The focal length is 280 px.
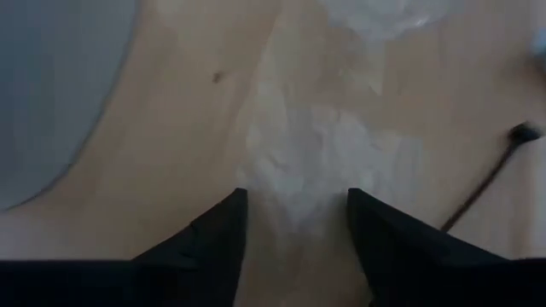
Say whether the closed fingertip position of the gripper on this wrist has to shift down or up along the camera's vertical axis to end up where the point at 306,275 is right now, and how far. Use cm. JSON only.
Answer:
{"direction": "down", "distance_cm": 2.4}

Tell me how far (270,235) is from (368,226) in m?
0.034

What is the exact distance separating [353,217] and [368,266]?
17 mm

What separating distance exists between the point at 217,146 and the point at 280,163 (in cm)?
2.5

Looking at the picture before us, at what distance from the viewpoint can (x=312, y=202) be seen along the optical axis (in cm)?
10.1

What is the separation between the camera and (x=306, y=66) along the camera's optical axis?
0.360ft

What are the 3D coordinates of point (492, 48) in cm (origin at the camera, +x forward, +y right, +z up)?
(10.4, 8.3, 4.1)

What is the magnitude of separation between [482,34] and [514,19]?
12mm

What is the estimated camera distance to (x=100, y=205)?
3.95 inches

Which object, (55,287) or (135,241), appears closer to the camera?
(55,287)

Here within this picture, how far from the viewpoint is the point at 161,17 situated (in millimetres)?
118

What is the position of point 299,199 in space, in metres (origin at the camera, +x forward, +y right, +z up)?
(0.101, 0.009, -0.016)

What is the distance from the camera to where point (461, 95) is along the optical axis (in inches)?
4.18

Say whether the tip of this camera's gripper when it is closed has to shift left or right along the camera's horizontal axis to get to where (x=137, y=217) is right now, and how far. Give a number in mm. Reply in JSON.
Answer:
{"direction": "left", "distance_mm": 60}

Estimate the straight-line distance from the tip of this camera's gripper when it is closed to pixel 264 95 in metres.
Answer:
0.046

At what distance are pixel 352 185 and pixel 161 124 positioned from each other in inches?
3.05

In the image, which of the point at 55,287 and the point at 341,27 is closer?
the point at 55,287

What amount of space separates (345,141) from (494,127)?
0.055 m

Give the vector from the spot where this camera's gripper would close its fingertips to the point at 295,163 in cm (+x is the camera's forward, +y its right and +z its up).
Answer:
(-0.6, -0.2, 1.6)

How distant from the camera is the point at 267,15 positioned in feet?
0.378

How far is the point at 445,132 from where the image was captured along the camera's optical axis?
0.350ft

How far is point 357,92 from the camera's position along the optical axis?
0.110m

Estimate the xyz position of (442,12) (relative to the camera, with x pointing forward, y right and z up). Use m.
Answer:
(0.109, 0.067, 0.057)

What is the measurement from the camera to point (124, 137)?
107 mm
